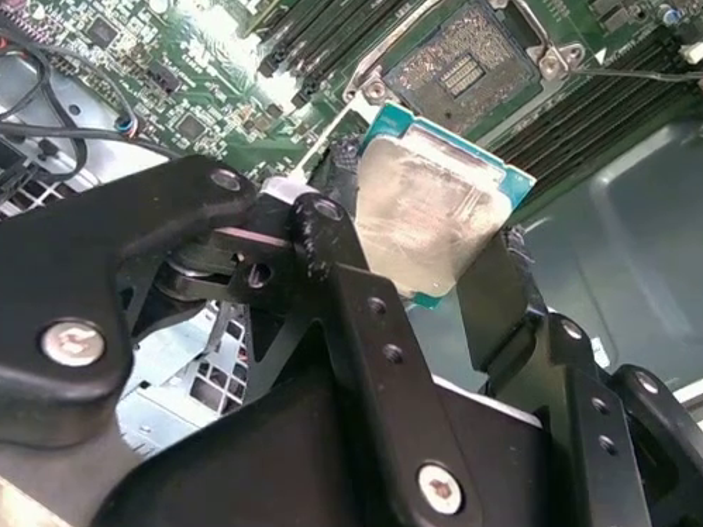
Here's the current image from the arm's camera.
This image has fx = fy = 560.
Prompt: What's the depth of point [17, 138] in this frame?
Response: Roughly 30.5 centimetres.

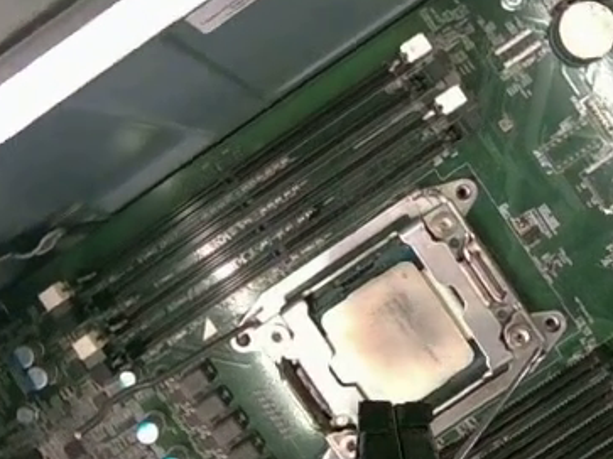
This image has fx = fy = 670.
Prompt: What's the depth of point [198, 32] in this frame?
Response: Roughly 13.2 centimetres.

